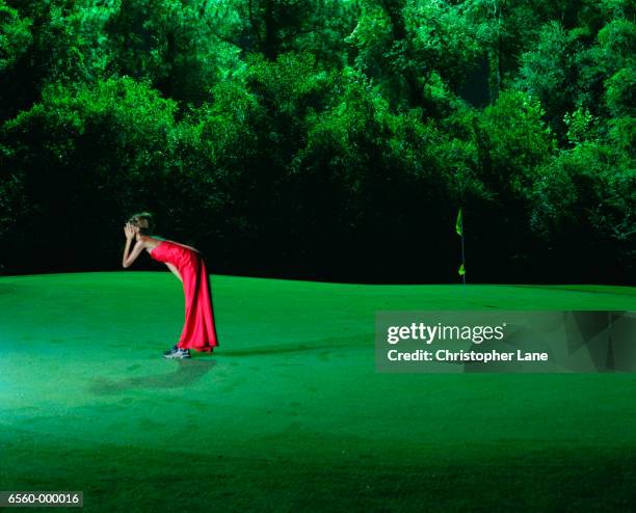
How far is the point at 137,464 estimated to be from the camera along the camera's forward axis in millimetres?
6207

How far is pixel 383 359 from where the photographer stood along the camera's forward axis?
11.2 m

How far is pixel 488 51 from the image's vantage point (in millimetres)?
52656

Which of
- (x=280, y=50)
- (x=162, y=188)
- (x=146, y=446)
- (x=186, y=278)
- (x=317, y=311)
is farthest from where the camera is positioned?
(x=280, y=50)

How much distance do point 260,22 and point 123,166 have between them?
19.4 metres

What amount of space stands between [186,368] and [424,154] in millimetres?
24101

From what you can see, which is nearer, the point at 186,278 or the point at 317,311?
the point at 186,278

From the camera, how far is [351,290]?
21.6 metres

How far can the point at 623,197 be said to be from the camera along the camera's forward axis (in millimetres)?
34031

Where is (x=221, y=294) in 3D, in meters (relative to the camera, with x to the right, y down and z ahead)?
(-1.93, 0.76, 19.03)

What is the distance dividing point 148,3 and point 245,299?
3066 centimetres

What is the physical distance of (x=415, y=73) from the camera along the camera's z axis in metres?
47.0

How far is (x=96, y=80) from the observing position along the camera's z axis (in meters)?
38.9

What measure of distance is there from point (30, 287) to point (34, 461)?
13.9 m

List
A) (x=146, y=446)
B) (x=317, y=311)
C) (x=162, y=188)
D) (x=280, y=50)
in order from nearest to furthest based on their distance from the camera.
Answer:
(x=146, y=446) < (x=317, y=311) < (x=162, y=188) < (x=280, y=50)

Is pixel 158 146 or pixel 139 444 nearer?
pixel 139 444

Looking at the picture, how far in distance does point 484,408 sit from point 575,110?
147 ft

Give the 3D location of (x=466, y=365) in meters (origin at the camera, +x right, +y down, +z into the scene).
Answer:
(1.67, 1.22, 10.70)

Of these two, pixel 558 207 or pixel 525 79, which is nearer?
pixel 558 207

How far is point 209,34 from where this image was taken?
46.9 meters

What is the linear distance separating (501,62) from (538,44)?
260 cm

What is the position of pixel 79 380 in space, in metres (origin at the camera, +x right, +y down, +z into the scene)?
(-2.43, 1.26, 9.67)

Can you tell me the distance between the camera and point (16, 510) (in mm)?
5234
